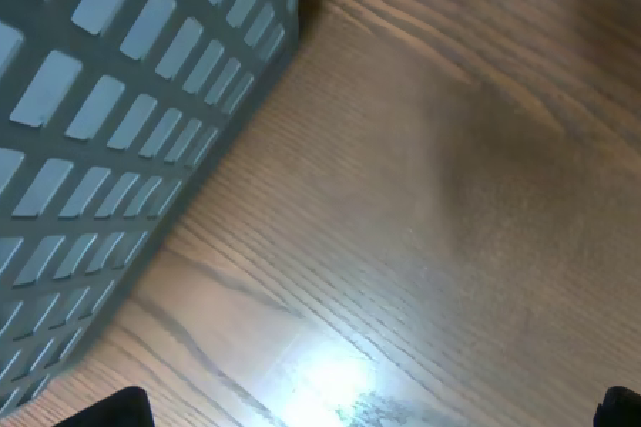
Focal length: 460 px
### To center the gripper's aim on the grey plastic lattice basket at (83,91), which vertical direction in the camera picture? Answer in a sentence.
That's a move up.

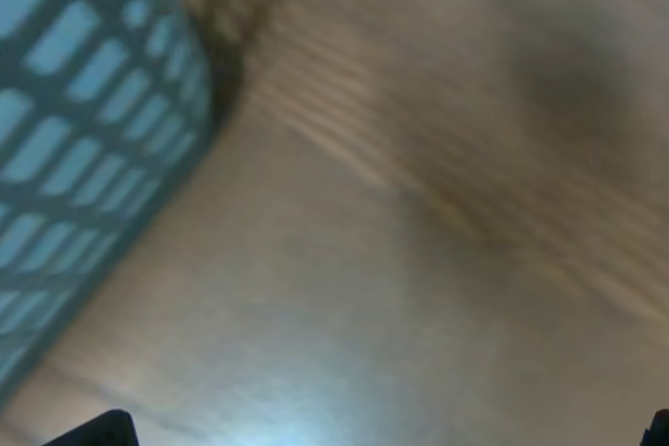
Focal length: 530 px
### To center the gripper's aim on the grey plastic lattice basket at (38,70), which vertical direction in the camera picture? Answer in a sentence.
That's a move up.

